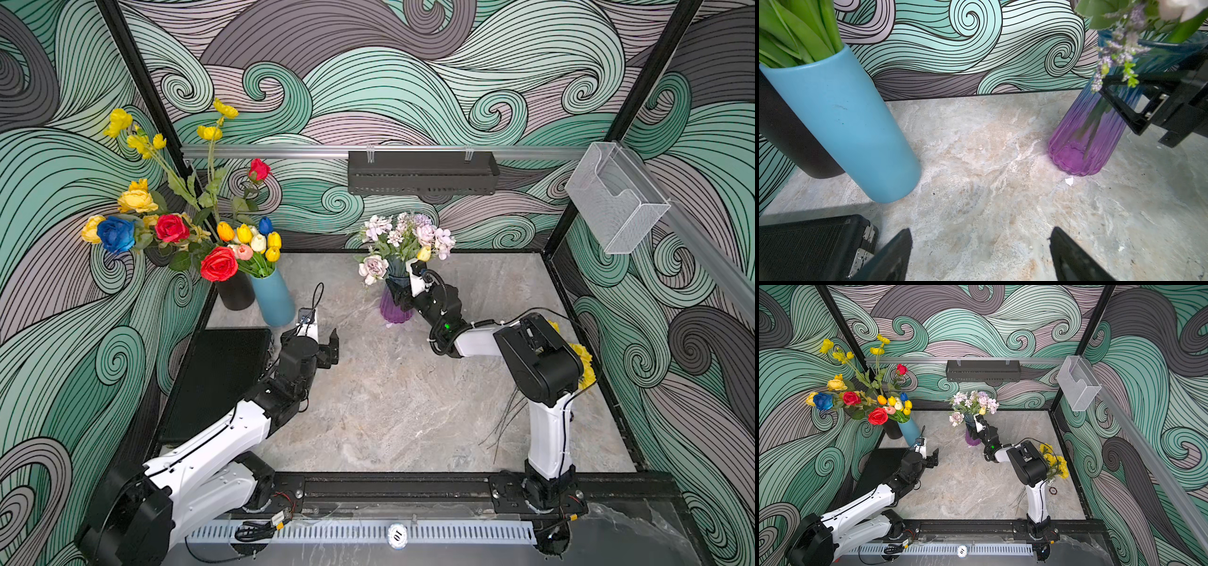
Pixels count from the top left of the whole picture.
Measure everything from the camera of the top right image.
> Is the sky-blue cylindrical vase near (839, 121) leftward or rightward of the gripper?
left
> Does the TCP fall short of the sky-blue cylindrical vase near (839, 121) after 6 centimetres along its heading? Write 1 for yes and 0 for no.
1
